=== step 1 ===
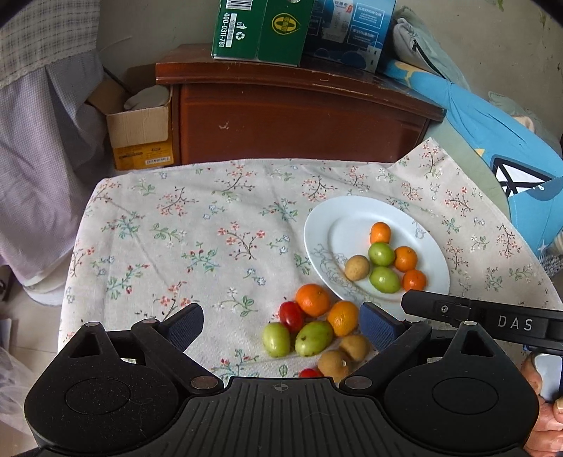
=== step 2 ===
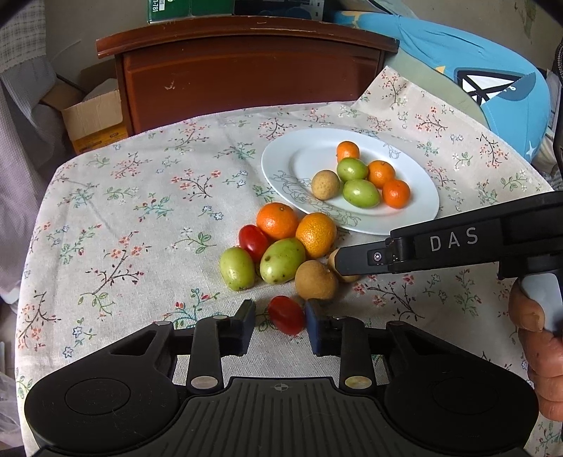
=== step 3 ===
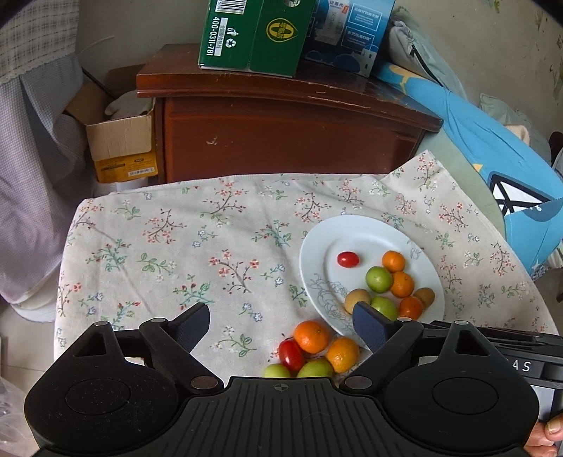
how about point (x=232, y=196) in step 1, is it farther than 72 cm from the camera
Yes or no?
no
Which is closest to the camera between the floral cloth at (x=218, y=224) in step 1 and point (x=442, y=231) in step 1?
the floral cloth at (x=218, y=224) in step 1
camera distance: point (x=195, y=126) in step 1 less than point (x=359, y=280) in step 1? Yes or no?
no
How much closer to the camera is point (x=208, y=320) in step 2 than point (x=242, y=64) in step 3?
14.3 cm
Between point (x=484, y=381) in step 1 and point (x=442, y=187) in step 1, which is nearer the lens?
point (x=484, y=381) in step 1
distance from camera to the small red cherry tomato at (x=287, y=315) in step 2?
15.6 cm
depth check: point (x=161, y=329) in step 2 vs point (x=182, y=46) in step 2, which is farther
point (x=182, y=46) in step 2
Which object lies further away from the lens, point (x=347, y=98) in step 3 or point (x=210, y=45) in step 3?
point (x=347, y=98) in step 3
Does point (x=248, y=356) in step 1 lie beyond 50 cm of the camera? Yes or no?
no
